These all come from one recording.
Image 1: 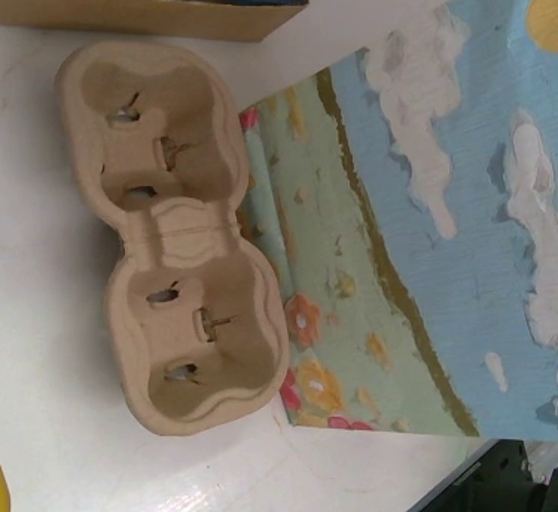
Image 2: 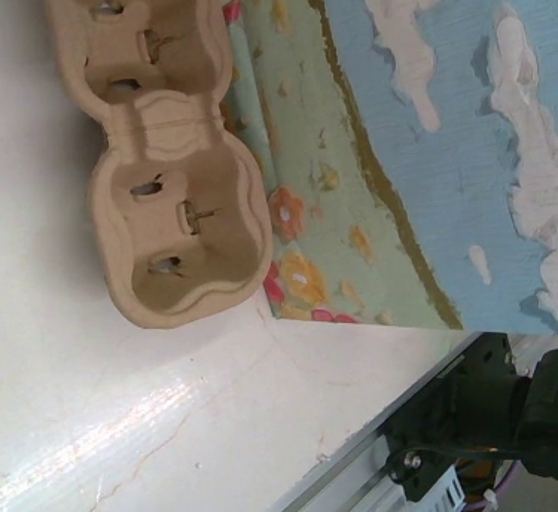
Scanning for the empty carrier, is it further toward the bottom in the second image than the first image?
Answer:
no
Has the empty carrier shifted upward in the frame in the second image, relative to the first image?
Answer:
yes
